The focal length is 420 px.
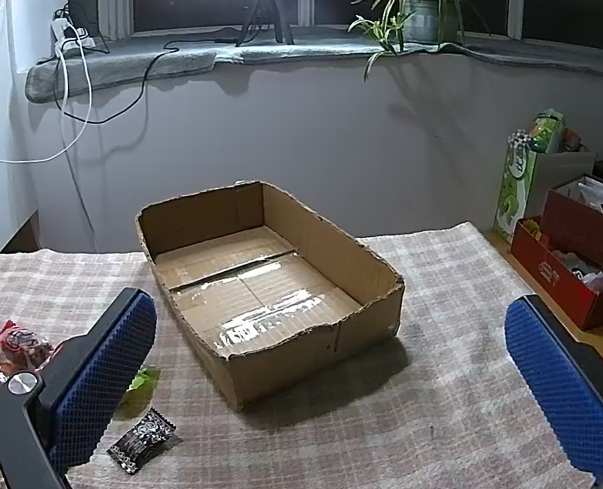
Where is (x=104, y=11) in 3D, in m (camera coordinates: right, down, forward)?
(-0.724, -0.793, 1.219)

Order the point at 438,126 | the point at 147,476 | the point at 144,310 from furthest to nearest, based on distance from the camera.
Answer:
1. the point at 438,126
2. the point at 147,476
3. the point at 144,310

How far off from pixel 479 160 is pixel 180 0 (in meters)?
1.183

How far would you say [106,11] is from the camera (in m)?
1.225

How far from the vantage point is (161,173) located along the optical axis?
83.9cm

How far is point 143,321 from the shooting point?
105 millimetres

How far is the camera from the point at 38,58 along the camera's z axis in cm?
78.0

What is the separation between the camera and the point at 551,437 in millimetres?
247

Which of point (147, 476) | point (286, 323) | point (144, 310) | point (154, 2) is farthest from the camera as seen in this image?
point (154, 2)

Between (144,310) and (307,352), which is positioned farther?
(307,352)

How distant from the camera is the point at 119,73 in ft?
2.375

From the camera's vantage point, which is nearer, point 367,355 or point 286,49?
point 367,355

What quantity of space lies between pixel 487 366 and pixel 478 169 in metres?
0.696

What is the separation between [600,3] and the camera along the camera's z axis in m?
1.386

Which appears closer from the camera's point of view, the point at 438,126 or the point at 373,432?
the point at 373,432

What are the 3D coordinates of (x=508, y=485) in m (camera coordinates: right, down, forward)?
(0.131, 0.168, 0.224)

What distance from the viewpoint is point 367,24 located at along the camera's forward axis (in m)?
0.694

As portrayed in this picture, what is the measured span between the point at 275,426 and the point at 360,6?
1.481 metres

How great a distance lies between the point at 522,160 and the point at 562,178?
0.108m

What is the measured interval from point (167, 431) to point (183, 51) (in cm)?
69.9

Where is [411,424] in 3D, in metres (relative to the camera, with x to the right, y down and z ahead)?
(0.076, 0.134, 0.281)

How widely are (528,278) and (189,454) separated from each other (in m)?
0.781

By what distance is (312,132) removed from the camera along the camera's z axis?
2.716ft
